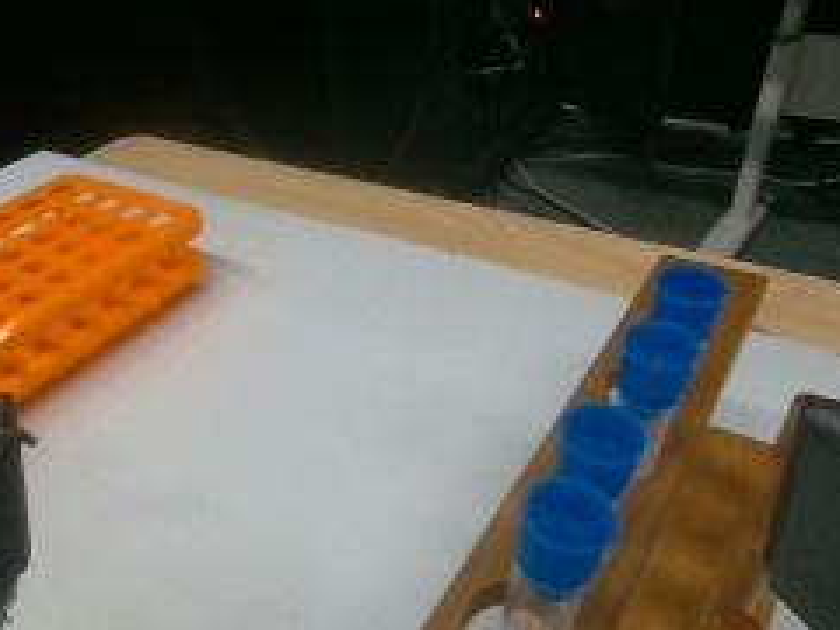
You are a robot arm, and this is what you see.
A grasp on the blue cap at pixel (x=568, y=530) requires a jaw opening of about 15 mm.
